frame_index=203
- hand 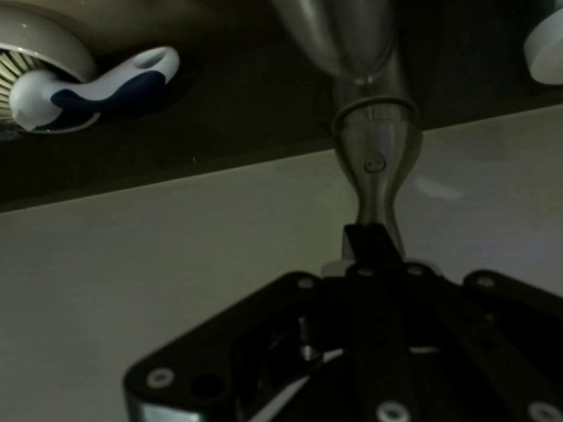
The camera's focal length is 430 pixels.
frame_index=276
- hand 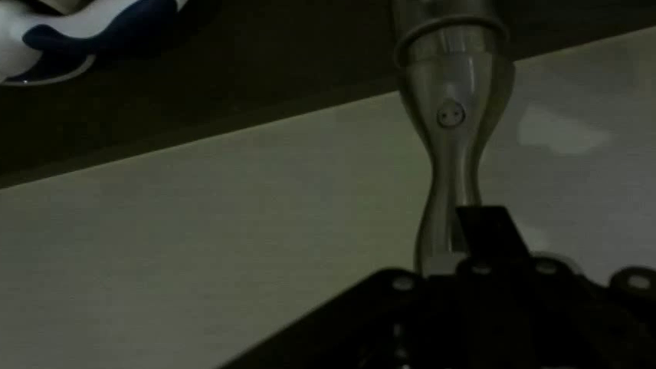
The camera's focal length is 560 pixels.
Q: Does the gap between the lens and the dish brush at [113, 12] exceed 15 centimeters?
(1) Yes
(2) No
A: 1
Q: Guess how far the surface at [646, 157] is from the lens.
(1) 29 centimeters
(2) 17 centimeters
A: 1
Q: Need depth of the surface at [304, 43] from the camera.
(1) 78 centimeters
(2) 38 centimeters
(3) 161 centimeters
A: 2
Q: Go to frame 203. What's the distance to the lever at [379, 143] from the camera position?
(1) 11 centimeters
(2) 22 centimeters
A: 2
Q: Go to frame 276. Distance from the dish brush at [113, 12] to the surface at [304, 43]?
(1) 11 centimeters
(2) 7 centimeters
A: 1
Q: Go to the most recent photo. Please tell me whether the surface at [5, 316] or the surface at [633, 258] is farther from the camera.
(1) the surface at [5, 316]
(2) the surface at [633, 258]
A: 1
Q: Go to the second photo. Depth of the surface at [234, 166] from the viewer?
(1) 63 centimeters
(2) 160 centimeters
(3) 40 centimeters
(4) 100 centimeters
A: 3
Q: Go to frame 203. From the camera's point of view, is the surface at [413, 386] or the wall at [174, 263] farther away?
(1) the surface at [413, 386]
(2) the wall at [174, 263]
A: 2
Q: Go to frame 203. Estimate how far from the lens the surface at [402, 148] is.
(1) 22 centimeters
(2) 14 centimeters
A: 1
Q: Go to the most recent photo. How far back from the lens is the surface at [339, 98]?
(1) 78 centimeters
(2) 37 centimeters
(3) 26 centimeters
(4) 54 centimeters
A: 2
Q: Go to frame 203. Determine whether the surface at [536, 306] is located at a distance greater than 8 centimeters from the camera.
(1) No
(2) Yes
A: 2
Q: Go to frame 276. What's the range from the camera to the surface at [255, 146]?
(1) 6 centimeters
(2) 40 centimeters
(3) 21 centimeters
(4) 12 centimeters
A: 2
